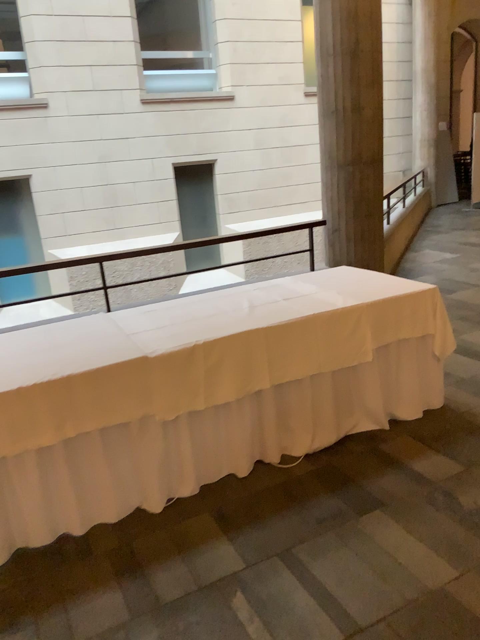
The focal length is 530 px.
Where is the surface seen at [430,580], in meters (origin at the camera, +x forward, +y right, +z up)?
(1.91, 0.69, -0.96)

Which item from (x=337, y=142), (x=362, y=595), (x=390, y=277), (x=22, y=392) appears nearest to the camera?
(x=362, y=595)

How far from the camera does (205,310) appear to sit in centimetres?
289

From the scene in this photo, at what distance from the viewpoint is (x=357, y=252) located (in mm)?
4590

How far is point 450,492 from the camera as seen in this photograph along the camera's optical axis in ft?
7.75

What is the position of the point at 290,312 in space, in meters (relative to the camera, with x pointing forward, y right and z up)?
(2.70, 0.26, 0.00)

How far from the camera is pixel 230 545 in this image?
7.13 ft

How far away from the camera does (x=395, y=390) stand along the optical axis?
9.83 ft

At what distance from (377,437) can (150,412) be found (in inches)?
51.0

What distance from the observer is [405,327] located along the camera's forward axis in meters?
2.93

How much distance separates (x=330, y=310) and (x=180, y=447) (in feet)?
3.32

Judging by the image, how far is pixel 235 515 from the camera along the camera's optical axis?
2.35m

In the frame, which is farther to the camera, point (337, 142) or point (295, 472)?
point (337, 142)

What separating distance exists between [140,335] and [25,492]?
2.75 feet

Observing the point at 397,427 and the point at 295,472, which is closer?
the point at 295,472

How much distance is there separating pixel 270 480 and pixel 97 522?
821 mm

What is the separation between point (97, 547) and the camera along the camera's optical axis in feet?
7.32

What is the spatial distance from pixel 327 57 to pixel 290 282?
6.83ft

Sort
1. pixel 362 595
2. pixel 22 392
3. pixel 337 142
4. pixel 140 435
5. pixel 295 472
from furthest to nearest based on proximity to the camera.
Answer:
pixel 337 142, pixel 295 472, pixel 140 435, pixel 22 392, pixel 362 595

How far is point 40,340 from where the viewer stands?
8.56 ft

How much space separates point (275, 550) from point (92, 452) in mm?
868

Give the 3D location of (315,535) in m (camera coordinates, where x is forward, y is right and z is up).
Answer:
(2.18, 0.31, -0.92)

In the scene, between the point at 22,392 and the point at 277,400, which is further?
the point at 277,400
